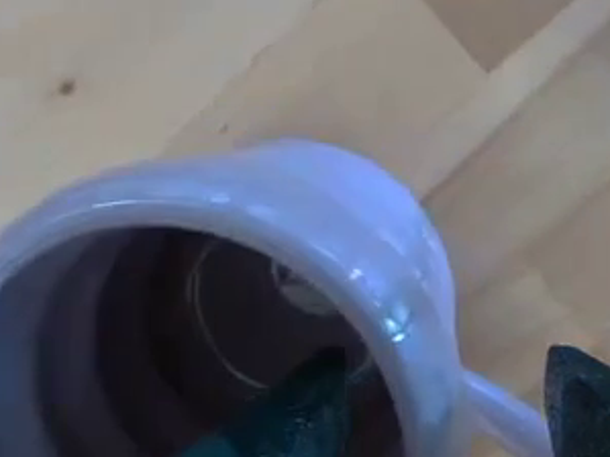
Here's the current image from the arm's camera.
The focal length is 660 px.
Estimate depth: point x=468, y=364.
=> 199 millimetres
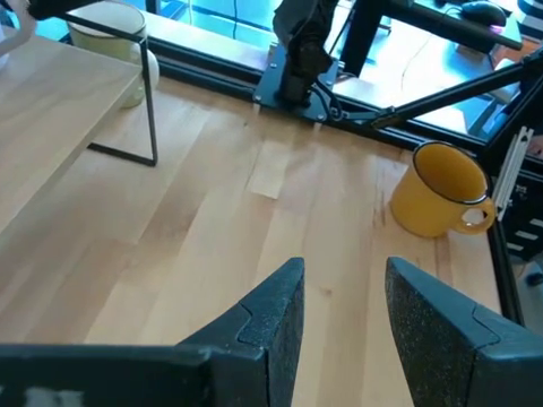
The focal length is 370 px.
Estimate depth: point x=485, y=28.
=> 900 millimetres
